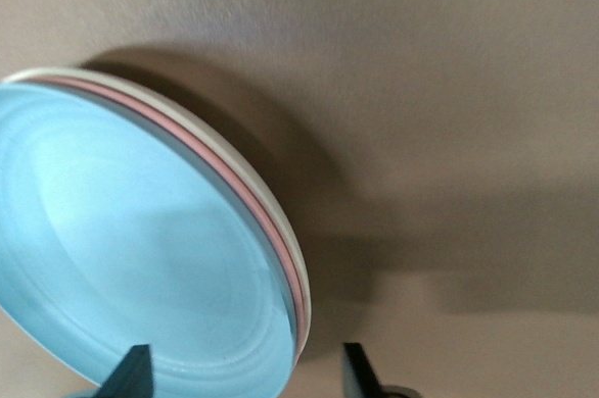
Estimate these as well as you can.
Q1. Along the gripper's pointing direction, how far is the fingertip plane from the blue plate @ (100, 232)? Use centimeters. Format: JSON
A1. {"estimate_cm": 5.3}

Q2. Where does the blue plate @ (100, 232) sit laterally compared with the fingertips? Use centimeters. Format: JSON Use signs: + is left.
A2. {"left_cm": 8.2}

